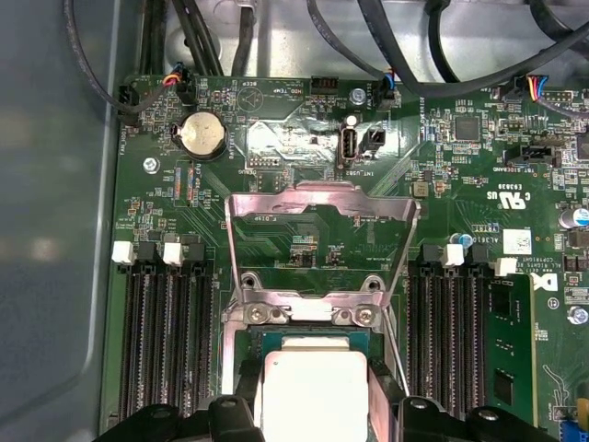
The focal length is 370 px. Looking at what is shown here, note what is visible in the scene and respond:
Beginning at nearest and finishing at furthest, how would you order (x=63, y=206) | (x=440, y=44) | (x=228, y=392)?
(x=63, y=206) < (x=228, y=392) < (x=440, y=44)

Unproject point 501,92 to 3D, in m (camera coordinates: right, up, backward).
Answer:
(0.099, 0.063, -0.172)

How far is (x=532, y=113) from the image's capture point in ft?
0.565

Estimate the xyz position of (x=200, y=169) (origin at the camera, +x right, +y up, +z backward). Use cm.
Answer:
(-4.2, 2.5, -16.8)

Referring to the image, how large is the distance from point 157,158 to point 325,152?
7.7cm

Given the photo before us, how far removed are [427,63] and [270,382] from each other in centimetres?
17.2

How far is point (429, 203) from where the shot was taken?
0.549 feet

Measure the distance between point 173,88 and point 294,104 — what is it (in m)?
0.057

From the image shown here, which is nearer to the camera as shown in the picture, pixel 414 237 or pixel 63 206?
pixel 63 206

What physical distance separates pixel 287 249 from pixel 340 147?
0.050 m

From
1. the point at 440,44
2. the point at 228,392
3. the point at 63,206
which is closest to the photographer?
the point at 63,206

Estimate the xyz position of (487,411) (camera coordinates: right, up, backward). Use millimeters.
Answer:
(54, -52, -100)

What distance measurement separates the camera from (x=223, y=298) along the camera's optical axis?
16.1 cm

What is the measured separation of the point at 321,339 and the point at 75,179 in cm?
11.7

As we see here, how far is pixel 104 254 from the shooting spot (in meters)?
0.160

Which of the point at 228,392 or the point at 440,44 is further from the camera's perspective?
the point at 440,44

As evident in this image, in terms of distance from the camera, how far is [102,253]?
0.159 metres

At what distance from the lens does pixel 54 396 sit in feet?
0.428

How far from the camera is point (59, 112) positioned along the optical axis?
5.07 inches

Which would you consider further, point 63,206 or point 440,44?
point 440,44

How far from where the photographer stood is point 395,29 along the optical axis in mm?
190

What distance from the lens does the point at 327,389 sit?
0.145 m

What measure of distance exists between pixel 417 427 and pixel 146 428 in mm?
69
